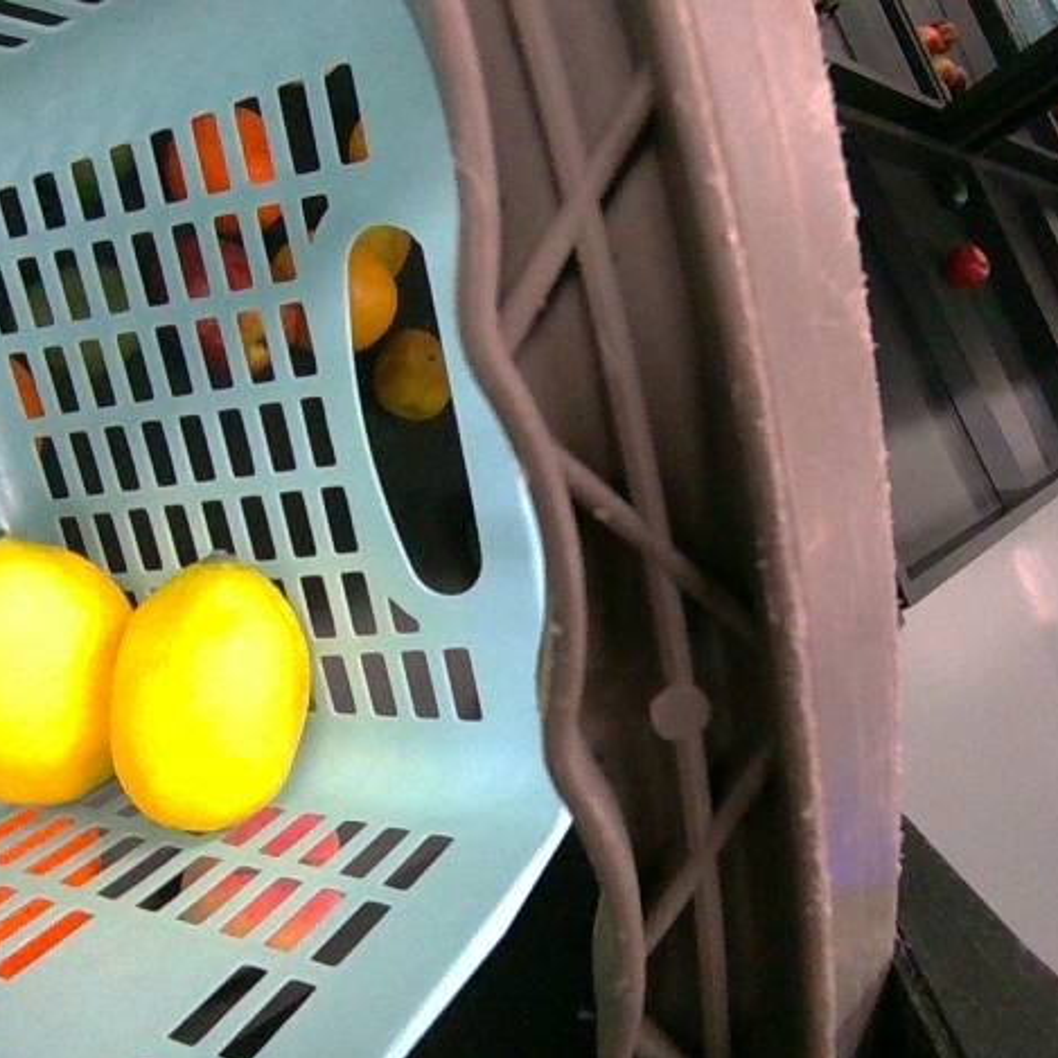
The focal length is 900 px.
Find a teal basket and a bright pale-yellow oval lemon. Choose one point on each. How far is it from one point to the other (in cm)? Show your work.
Teal basket: pixel (102, 946), depth ≈ 23.4 cm
Bright pale-yellow oval lemon: pixel (21, 619), depth ≈ 25.5 cm
Difference in the image plane ≈ 9.2 cm
Depth difference = 25.5 - 23.4 = 2.1 cm
Total distance = √(difference in the image plane² + depth difference²) = √(9.2² + 2.1²) = 9.4 cm
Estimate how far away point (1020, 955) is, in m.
0.069
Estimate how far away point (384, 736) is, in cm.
29.2
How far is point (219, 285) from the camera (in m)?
0.262
